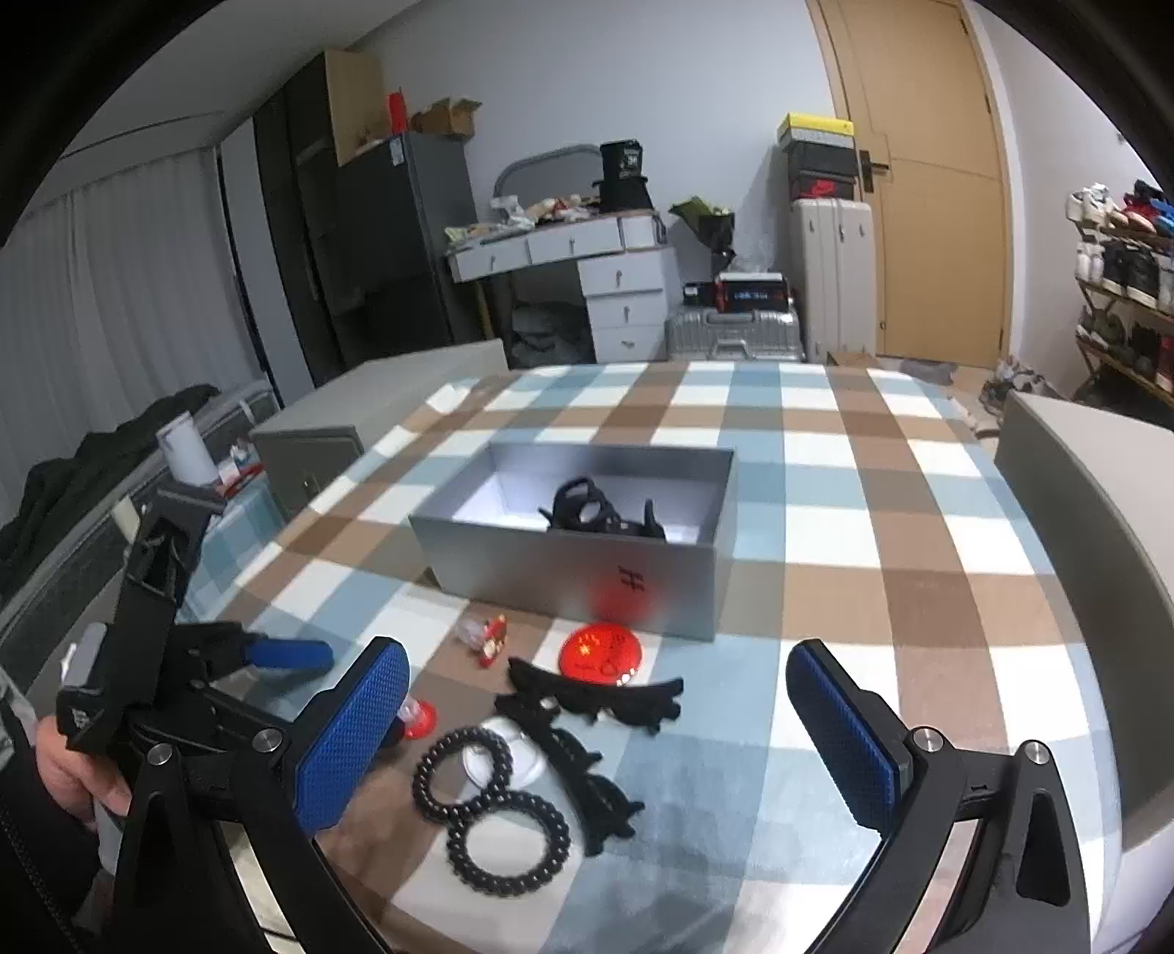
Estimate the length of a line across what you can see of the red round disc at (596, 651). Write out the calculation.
Real size: about 4.1 cm
Opposite edges: (563, 645), (640, 661)
Size in the image = sqrt((640 - 563)^2 + (661 - 645)^2) = 79 px
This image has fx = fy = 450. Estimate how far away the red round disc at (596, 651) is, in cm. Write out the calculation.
Depth = focal length * real size / size in the image = 450 * 4.1 / 79 = 23.4 cm
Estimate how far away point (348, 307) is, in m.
2.07
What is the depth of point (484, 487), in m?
0.33
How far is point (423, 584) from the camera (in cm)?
30.1
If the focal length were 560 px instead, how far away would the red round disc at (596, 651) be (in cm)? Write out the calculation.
Depth = focal length * real size / size in the image = 560 * 4.1 / 79 = 29.1 cm
